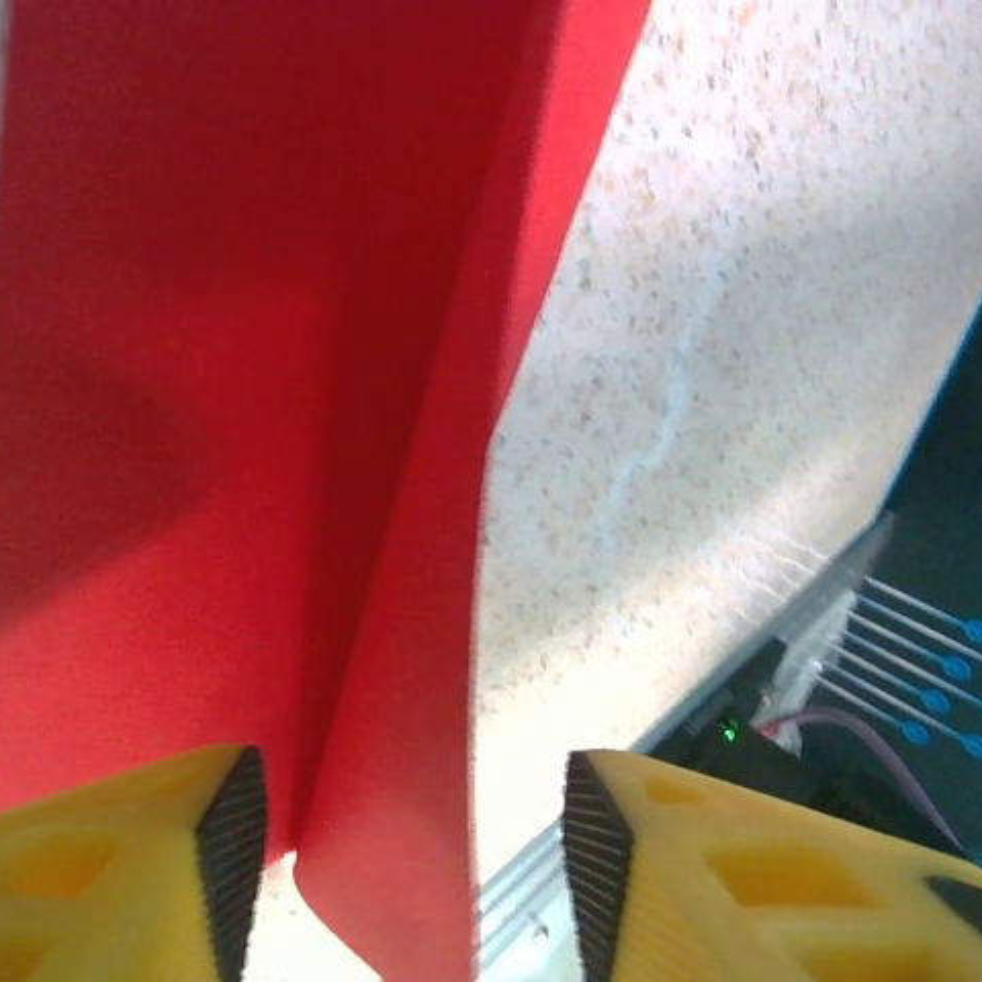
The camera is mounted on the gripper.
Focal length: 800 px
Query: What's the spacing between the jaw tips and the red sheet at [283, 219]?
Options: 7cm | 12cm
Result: 7cm
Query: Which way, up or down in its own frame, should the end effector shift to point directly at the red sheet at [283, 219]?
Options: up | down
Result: up
